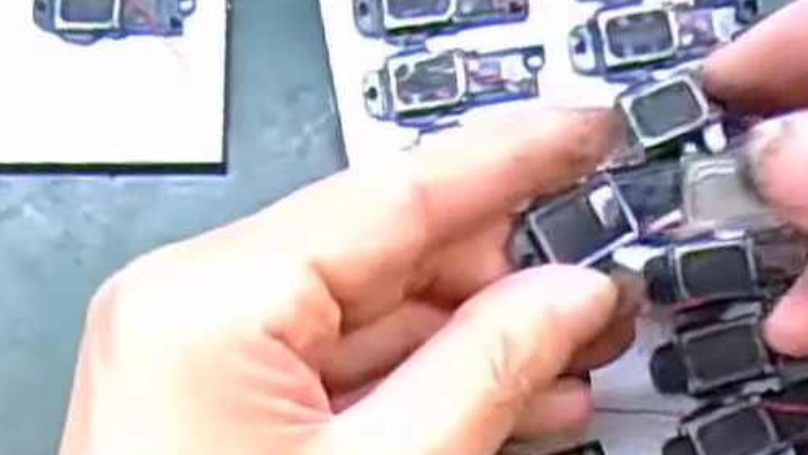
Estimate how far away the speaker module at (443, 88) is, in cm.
28.1
